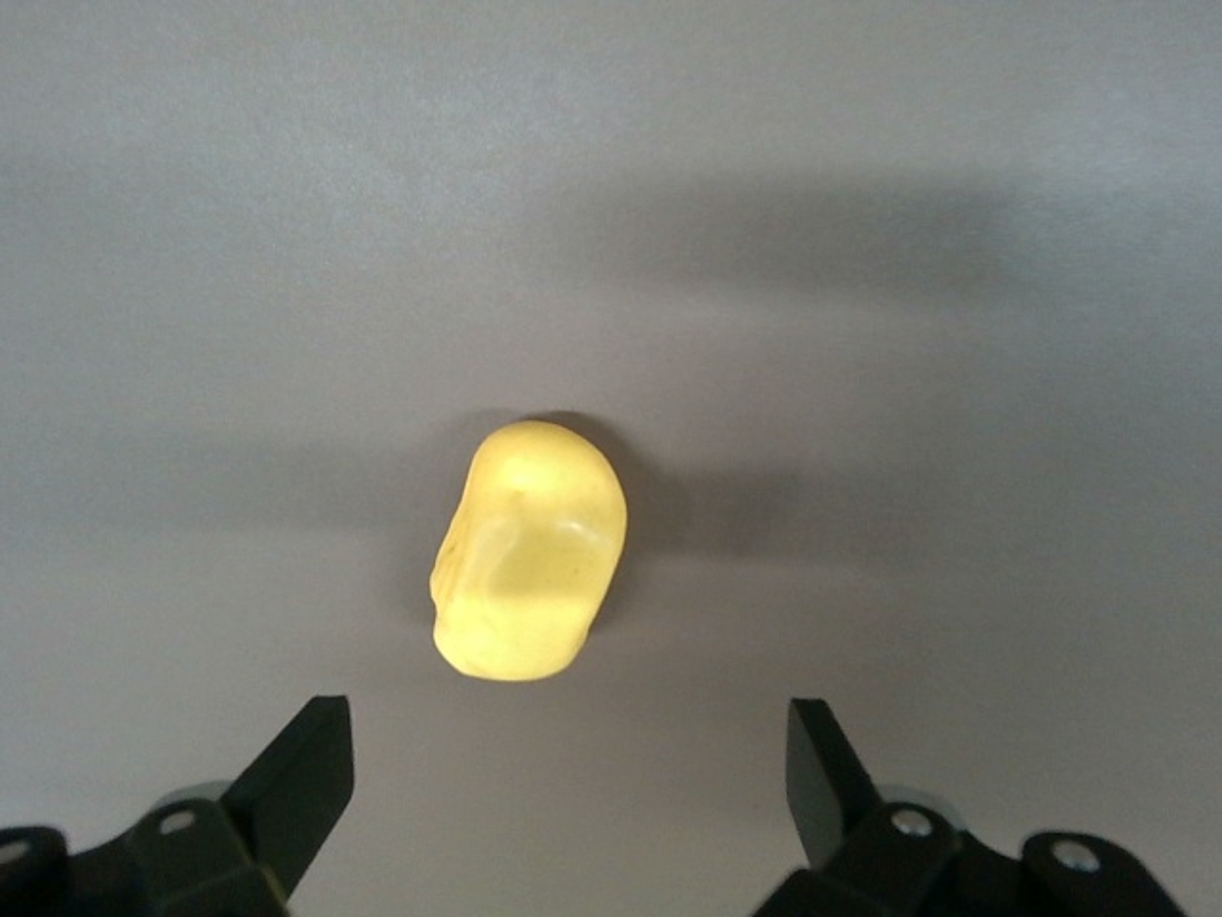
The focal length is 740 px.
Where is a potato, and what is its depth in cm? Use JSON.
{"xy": [529, 554], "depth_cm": 21.8}
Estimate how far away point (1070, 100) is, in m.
0.211
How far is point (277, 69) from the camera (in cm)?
21.8
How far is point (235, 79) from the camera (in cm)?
21.9
